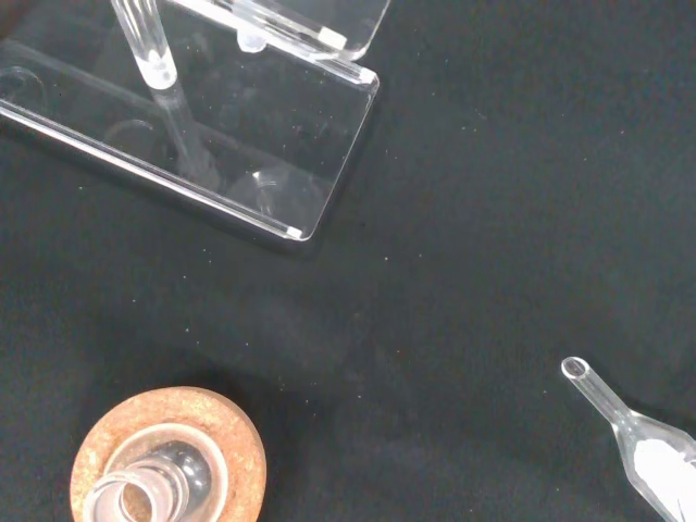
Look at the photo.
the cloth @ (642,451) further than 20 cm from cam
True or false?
true
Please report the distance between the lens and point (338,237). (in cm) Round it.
33 cm or so.
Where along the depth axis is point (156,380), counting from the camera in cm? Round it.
Somewhere near 30 cm.
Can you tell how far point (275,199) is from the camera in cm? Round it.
It's 32 cm away.
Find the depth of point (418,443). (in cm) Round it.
Its depth is about 31 cm.
